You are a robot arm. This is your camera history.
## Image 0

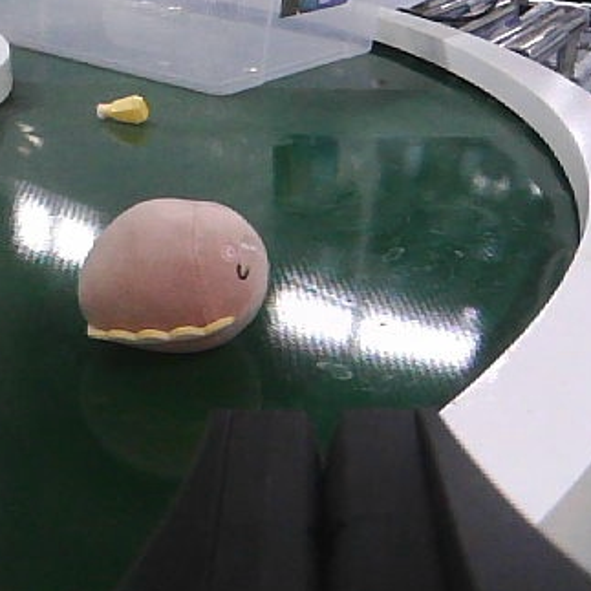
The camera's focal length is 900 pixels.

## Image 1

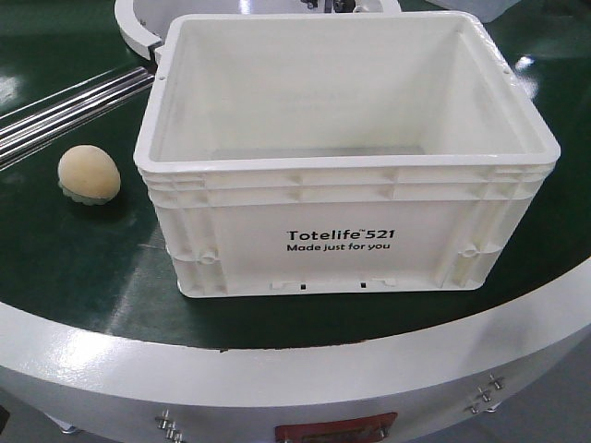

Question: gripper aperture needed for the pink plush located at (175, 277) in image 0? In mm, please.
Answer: 89

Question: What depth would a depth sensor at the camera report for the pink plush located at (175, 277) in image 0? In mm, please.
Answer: 424

